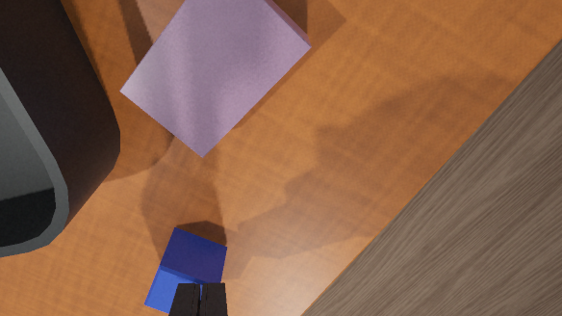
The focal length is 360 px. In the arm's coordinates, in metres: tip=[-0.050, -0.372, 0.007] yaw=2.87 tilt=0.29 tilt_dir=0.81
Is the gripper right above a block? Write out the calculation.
Block: pixel (185, 267)
Going straight down, the gripper lands at: (205, 290)
Error right in the picture ≈ -0.009 m
Error up in the picture ≈ 0.008 m
Picture right, in the arm's axes = (cos(yaw), sin(yaw)) = (cos(2.87), sin(2.87)) = (-0.963, 0.268)
Picture up, in the arm's axes = (-sin(yaw), cos(yaw)) = (-0.268, -0.963)
Move = error right * picture right + error up * picture up = -0.009 * (-0.963, 0.268) + 0.008 * (-0.268, -0.963) = (0.007, -0.010) m
Goal = tip + move = (-0.050, -0.372) + (0.007, -0.010) = (-0.043, -0.382) m
Distance to move = sqrt(0.007^2 + (-0.010)^2) = 0.012 m
Lined up (within 0.02 m)? 0.012 < 0.02, so yes
